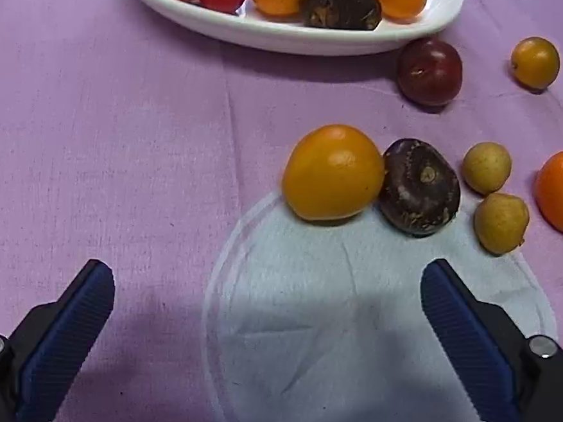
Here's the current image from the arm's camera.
<question>I'm curious how wide the orange-yellow fruit located at <334, 173> is. Give it in cm. Format: JSON</question>
<answer>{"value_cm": 4.1}</answer>
<question>So which is further, the dark brown fruit located at <420, 196> or the purple cloth? Format: JSON</question>
<answer>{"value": "purple cloth"}</answer>
<question>Which of the orange-yellow fruit located at <334, 173> or the dark red fruit located at <427, 65> is the shorter distance from the camera? Format: JSON</question>
<answer>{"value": "orange-yellow fruit"}</answer>
